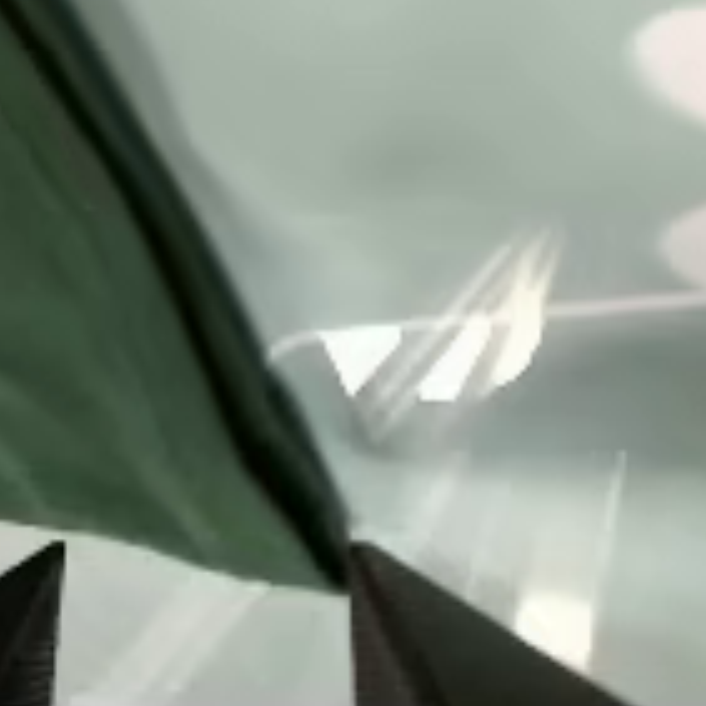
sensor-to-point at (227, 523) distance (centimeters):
23.6
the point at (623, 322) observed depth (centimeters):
15.4
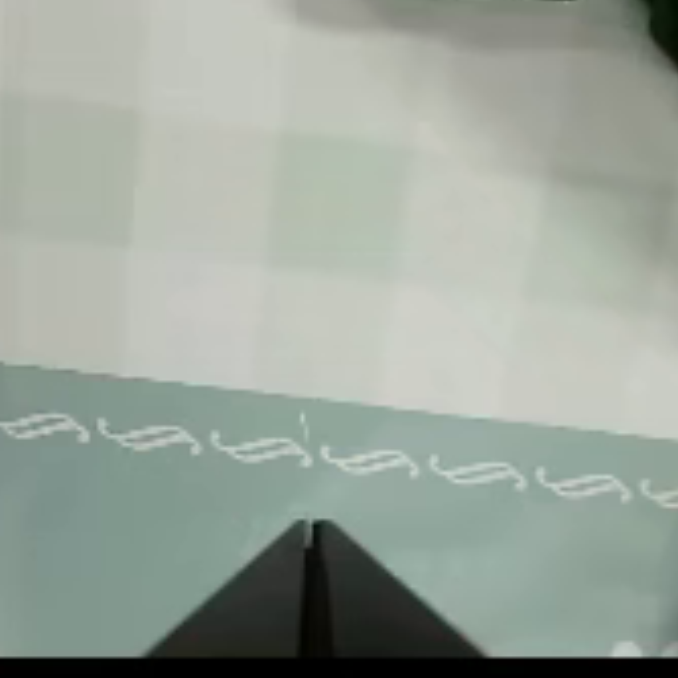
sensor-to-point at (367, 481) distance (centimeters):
31.3
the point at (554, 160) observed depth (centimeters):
28.9
